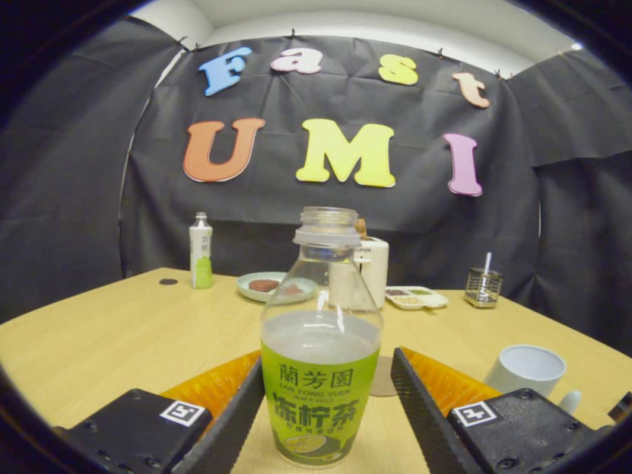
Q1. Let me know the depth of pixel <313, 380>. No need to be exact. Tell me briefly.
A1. I'd estimate 9 centimetres.

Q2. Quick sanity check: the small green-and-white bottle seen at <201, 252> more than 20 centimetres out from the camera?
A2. Yep.

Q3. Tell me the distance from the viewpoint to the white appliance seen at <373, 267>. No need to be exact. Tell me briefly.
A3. 49 centimetres or so.

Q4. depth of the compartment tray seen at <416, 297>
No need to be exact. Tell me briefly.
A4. Estimated at 56 centimetres.

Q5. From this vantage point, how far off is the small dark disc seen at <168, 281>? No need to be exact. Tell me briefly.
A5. I'd estimate 63 centimetres.

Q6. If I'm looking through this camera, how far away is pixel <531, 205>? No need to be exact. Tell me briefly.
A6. Pixel <531, 205> sits about 74 centimetres away.

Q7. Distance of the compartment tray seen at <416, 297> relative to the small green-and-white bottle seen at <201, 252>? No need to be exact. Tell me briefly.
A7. 56 centimetres

